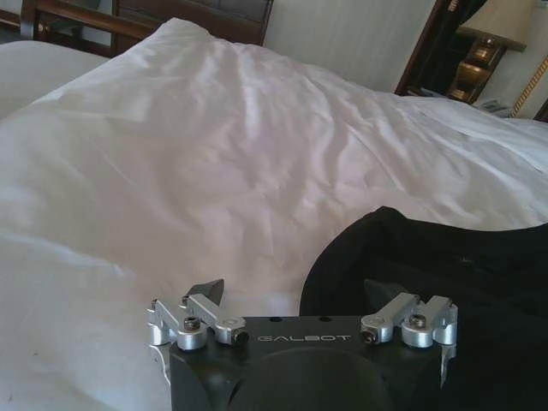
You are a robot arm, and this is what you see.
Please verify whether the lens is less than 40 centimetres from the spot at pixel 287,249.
yep

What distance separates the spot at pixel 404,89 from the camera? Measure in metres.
3.367

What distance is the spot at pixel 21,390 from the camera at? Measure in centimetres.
13.2

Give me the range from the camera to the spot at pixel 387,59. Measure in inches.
130.9

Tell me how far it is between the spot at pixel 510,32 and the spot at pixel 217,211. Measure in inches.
96.7

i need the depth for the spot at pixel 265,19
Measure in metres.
2.575

